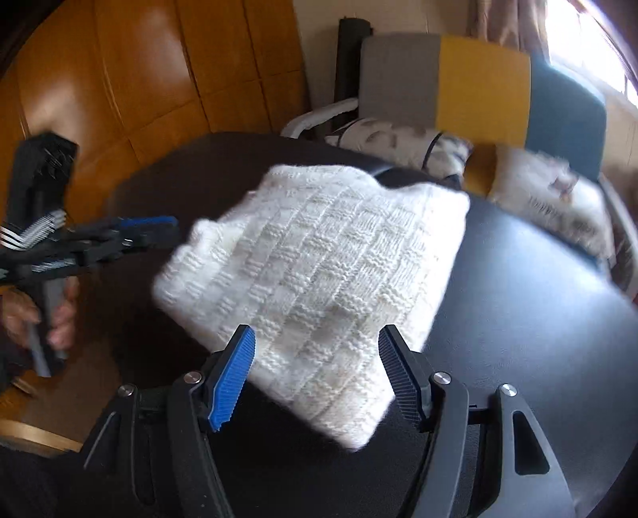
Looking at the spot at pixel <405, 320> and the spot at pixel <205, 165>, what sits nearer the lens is the spot at pixel <405, 320>.
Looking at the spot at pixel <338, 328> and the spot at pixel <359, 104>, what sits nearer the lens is the spot at pixel <338, 328>.
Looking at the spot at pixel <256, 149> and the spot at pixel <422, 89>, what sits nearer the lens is the spot at pixel <256, 149>.
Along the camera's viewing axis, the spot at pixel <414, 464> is 110mm out.
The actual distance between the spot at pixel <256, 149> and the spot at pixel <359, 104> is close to 748mm.
